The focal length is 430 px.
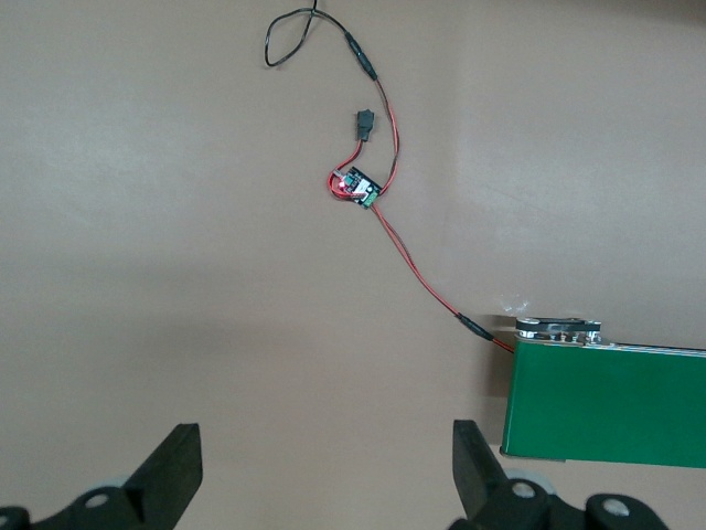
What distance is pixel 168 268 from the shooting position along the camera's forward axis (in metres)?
0.574

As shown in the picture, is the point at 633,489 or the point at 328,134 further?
the point at 633,489

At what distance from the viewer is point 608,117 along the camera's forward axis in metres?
0.562

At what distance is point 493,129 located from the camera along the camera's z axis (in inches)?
22.11

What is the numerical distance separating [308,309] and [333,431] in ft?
0.587

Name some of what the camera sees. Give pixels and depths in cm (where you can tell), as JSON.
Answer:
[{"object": "red wire", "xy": [414, 266]}, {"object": "small circuit board", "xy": [357, 187], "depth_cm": 55.6}]

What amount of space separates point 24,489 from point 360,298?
0.550 m

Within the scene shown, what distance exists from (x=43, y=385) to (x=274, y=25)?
1.895ft

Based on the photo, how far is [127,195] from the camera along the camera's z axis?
56.2 cm

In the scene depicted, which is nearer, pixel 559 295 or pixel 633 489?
pixel 559 295

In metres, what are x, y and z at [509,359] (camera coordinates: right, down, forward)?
(0.214, 0.126, 0.599)

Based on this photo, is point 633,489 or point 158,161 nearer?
point 158,161

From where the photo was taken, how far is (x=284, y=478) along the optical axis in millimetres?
613

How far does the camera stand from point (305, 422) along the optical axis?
604 millimetres

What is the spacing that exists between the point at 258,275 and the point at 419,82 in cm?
33.1

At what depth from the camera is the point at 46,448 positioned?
59.9 centimetres

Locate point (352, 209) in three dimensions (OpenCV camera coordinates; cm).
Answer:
(-0.5, -8.0, 57.0)

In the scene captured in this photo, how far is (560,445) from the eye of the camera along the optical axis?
1.782 feet
